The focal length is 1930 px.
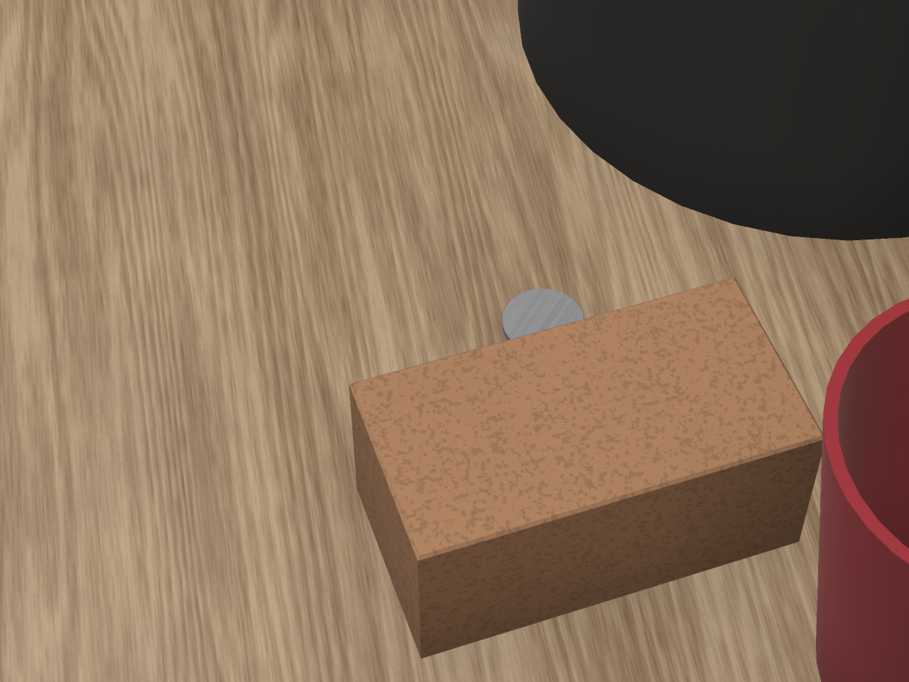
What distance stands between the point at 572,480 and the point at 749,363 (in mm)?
57

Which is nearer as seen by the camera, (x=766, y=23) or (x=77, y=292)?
(x=766, y=23)

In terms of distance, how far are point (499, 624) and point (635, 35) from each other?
0.170m

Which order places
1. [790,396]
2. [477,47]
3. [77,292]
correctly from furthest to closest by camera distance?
[477,47]
[77,292]
[790,396]

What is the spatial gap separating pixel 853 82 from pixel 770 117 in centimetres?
2.7

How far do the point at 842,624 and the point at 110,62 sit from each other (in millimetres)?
306

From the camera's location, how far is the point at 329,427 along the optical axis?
20.75 inches

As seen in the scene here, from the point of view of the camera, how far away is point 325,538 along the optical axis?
0.506 meters

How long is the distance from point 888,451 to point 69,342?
230 mm

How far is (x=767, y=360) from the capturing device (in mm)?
480

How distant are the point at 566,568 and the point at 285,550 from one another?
0.078 m

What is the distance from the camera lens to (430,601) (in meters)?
0.462

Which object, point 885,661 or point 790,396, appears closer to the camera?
point 885,661

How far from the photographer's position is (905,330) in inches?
16.94

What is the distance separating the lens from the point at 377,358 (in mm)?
542

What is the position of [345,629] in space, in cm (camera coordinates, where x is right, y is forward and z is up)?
(-2.8, 48.9, -7.3)

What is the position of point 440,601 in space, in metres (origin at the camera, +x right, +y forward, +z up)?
(-0.003, 0.464, -0.063)

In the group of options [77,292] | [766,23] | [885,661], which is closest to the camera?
[885,661]

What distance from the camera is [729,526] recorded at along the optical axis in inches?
19.06

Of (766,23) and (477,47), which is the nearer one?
(766,23)

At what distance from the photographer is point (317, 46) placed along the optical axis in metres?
0.618

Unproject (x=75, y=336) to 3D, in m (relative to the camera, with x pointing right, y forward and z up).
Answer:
(-0.107, 0.546, 0.001)

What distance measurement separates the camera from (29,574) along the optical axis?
1.637 ft
